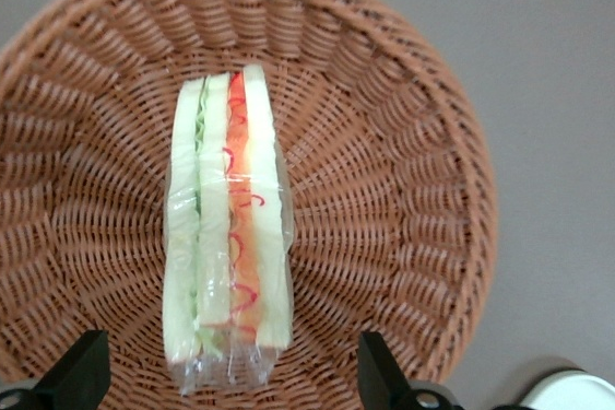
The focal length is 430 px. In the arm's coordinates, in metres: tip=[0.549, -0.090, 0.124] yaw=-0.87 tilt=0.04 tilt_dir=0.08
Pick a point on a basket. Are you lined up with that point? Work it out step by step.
Basket: at (59, 198)
Going straight down, the gripper lands at: (237, 338)
Gap right in the image ~ -0.115 m
Gap up in the image ~ 0.042 m
Image right, in the arm's axes = (cos(yaw), sin(yaw)) = (cos(-0.87), sin(-0.87)) = (0.645, -0.764)
Image up, in the arm's axes = (-sin(yaw), cos(yaw)) = (0.764, 0.645)
Move = gap right * image right + gap up * image up = -0.115 * (0.645, -0.764) + 0.042 * (0.764, 0.645) = (-0.042, 0.115) m
New position = tip + move = (0.549, -0.090) + (-0.042, 0.115) = (0.507, 0.025) m
Length of the move = sqrt((-0.042)**2 + 0.115**2) = 0.122 m
Lined up (within 0.02 m)? 0.122 >= 0.02, so no
